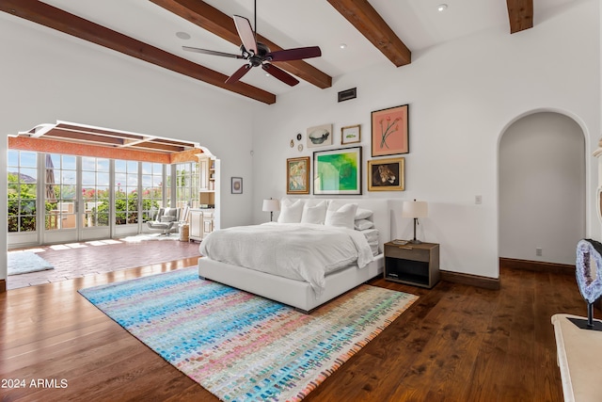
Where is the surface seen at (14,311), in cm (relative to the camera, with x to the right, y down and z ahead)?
(-285, 110, 297)

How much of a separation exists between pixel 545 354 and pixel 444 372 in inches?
33.8

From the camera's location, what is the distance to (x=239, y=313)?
116 inches

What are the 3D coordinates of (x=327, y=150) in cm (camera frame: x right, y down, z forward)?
(48, -91, 536)

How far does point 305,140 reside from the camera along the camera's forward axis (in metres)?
5.70

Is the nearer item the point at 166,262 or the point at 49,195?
the point at 166,262

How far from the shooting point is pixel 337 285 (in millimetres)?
3297

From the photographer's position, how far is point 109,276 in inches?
168

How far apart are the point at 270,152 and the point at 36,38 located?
3.83m

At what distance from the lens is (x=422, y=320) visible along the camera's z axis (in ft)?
9.20

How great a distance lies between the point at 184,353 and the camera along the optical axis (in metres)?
2.21

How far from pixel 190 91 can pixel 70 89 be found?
5.97 feet

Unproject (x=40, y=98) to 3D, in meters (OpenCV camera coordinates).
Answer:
(-3.25, -1.28, 3.73)

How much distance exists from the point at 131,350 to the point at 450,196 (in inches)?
157

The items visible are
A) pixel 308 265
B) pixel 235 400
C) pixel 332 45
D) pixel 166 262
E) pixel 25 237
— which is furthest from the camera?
pixel 25 237

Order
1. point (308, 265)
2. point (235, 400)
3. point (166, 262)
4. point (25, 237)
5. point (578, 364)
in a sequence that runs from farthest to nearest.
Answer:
1. point (25, 237)
2. point (166, 262)
3. point (308, 265)
4. point (235, 400)
5. point (578, 364)

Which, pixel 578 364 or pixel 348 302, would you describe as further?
pixel 348 302

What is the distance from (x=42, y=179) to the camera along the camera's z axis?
7.16 meters

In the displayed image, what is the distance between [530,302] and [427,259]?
3.60ft

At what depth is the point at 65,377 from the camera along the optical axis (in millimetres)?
1917

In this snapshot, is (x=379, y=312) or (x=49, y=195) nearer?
(x=379, y=312)

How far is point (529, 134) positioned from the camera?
15.3 ft

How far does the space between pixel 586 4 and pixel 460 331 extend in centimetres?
377
